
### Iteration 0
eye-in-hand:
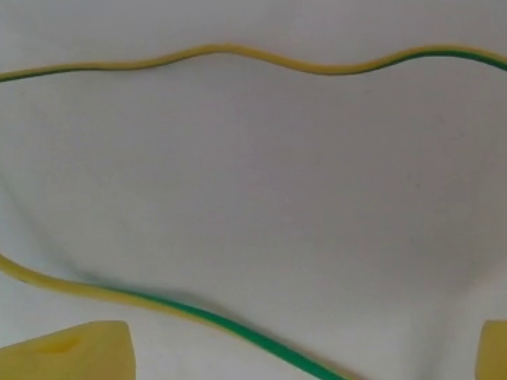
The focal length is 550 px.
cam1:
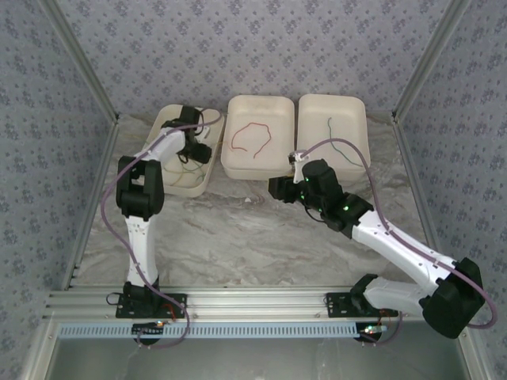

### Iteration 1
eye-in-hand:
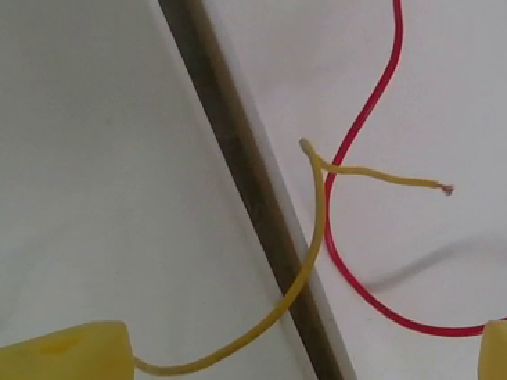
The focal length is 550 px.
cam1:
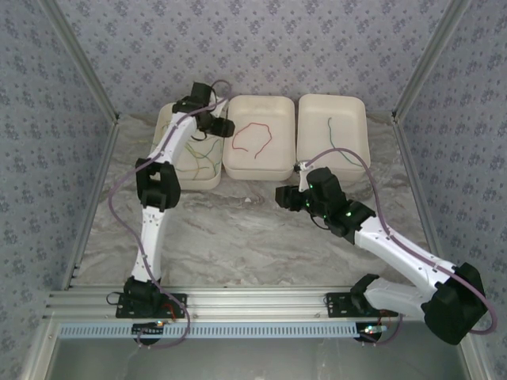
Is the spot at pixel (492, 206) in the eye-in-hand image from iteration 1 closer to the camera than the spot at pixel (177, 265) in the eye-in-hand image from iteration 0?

No.

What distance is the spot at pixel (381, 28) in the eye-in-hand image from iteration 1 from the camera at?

18.1 centimetres.

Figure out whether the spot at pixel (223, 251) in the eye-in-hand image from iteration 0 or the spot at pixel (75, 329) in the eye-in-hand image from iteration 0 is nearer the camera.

The spot at pixel (75, 329) in the eye-in-hand image from iteration 0.

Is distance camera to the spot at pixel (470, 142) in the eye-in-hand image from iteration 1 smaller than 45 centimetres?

Yes.

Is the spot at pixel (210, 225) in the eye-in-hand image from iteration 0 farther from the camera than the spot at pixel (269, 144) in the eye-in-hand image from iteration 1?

No.

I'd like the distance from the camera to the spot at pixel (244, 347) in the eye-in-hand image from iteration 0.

12.6 centimetres.

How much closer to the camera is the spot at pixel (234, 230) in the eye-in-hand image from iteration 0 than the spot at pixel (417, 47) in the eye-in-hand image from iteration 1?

6.1 centimetres.

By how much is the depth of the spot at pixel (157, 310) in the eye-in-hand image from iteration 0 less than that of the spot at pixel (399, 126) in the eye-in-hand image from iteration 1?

5.1 centimetres.

